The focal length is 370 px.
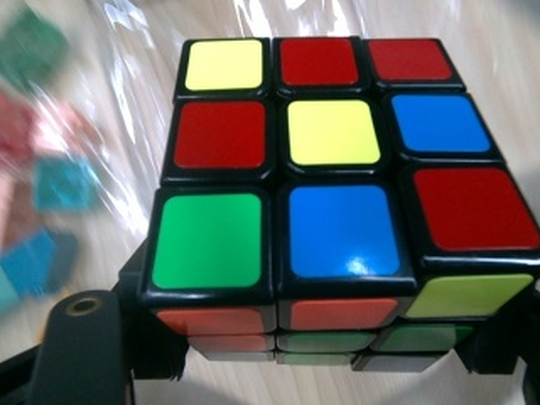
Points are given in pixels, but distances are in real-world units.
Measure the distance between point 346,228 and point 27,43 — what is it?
27.3 cm

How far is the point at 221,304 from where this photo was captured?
58 millimetres

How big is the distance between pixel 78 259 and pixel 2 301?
4.6 cm

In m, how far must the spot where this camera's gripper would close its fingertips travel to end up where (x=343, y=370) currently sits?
0.173

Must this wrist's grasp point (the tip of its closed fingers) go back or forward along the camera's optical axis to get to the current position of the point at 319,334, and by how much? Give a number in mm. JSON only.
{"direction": "back", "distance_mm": 37}

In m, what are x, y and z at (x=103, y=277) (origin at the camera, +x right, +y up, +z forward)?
(-0.110, -0.050, 0.244)

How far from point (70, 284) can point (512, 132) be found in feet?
1.117

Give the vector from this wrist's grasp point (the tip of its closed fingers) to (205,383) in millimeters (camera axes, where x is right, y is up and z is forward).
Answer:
(-54, -109, 125)

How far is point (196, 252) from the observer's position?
61 millimetres

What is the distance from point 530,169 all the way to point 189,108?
0.974ft

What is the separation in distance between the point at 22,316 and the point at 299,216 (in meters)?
0.249

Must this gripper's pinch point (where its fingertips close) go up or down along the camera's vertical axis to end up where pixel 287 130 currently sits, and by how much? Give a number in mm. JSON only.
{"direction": "up", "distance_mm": 23}

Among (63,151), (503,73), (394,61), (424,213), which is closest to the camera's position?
(424,213)

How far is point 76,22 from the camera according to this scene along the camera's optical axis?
271 mm

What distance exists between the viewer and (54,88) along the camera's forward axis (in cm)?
26.2

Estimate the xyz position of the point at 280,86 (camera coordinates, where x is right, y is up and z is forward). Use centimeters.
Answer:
(0.2, 2.5, 7.9)

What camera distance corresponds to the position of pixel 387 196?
0.211ft

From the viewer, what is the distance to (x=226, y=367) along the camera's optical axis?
240 mm

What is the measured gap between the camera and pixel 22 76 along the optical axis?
0.244 m

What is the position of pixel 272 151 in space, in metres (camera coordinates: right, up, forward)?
(0.001, 0.010, 0.070)

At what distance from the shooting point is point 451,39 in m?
0.290

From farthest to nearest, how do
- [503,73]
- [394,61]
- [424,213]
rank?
[503,73]
[394,61]
[424,213]

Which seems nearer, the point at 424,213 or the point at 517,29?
the point at 424,213

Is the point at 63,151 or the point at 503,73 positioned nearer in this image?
the point at 63,151

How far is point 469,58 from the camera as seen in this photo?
0.947ft

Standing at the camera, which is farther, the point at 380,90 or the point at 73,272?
the point at 73,272
